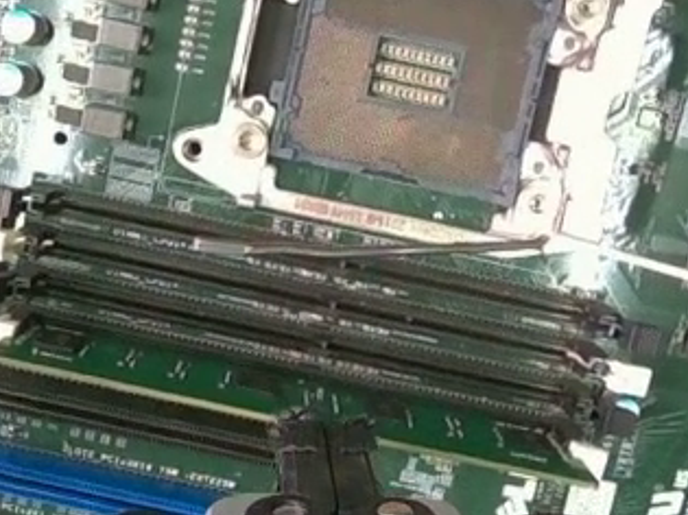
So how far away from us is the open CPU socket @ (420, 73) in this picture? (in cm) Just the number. 20.5
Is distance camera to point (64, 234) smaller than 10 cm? nope
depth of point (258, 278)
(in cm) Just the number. 20.8
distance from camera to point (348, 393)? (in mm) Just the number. 215
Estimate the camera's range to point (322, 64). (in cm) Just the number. 20.0
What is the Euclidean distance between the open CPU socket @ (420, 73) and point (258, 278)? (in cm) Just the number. 6.3
